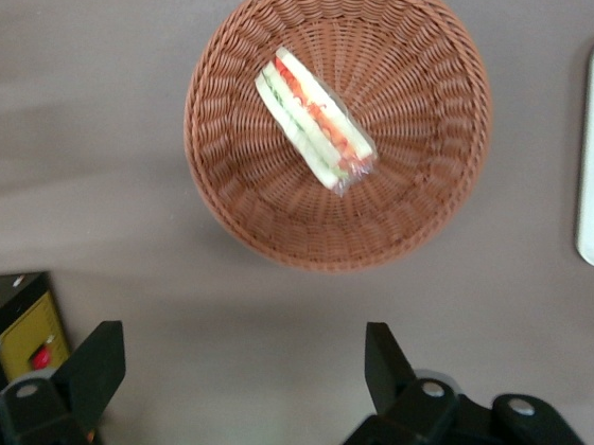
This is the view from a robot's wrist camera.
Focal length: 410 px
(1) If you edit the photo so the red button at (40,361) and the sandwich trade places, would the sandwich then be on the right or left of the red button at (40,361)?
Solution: Left
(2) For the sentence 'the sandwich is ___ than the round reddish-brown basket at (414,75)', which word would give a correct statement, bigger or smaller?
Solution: Smaller
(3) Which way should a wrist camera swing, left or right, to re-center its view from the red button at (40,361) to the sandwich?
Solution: Right
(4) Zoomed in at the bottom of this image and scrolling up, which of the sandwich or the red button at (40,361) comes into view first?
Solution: The red button
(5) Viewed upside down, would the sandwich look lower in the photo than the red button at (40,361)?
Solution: Yes
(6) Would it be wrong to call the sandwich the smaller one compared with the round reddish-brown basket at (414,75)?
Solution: No
